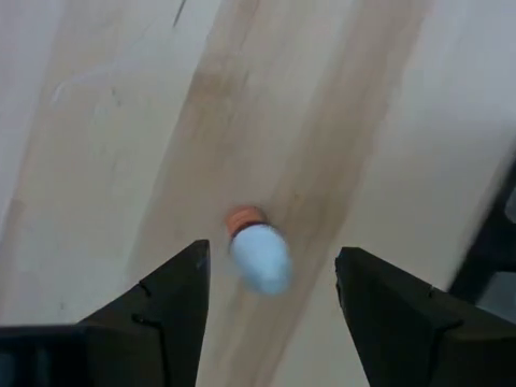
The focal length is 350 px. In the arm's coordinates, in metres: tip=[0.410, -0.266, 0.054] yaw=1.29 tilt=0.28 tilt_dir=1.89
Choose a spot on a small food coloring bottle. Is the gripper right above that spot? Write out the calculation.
Small food coloring bottle: at (259, 258)
Where the gripper would land: (267, 245)
Offset right in the picture ≈ -0.003 m
Offset up in the picture ≈ -0.004 m
Picture right, in the arm's axes = (cos(yaw), sin(yaw)) = (cos(1.29), sin(1.29)) = (0.277, 0.961)
Picture up, in the arm's axes = (-sin(yaw), cos(yaw)) = (-0.961, 0.277)
Move = offset right × picture right + offset up × picture up = -0.003 × (0.277, 0.961) + (-0.004) × (-0.961, 0.277) = (0.003, -0.004) m
New position = tip + move = (0.410, -0.266) + (0.003, -0.004) = (0.413, -0.270) m
Distance to move = √(0.003² + (-0.004)²) = 0.005 m
Lined up (within 0.02 m)? 0.005 < 0.02, so yes
